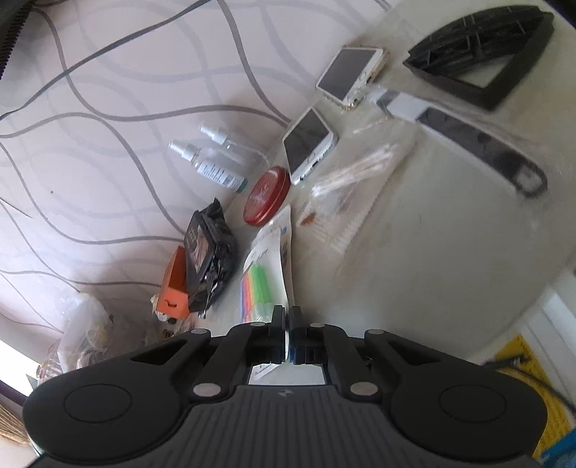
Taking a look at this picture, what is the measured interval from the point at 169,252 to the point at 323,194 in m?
0.397

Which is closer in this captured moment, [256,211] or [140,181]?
[256,211]

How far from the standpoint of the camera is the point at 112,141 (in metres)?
0.346

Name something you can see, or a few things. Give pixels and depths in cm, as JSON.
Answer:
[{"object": "orange box", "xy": [174, 288], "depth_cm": 36.2}, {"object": "black pouch", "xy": [208, 252], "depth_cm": 30.8}, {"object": "tabletop", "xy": [450, 233], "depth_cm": 10.3}, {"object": "red round tin", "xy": [266, 196], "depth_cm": 27.1}]

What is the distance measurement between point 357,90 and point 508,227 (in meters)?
0.197

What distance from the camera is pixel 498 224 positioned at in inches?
3.29

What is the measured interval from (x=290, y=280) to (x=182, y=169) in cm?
30.9

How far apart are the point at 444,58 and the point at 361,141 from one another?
0.313 feet

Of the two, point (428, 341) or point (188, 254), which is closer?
point (428, 341)

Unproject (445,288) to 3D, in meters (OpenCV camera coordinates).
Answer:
(0.066, 0.017, 0.096)

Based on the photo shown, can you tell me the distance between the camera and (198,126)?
14.34 inches

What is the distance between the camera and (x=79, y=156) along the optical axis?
34.3 centimetres

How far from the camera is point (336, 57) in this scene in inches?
11.92

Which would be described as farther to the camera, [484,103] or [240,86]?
[240,86]

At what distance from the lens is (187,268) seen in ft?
1.181

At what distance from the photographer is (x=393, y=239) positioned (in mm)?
130

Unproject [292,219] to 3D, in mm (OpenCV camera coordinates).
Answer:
(6, -25, 229)

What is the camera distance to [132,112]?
327mm
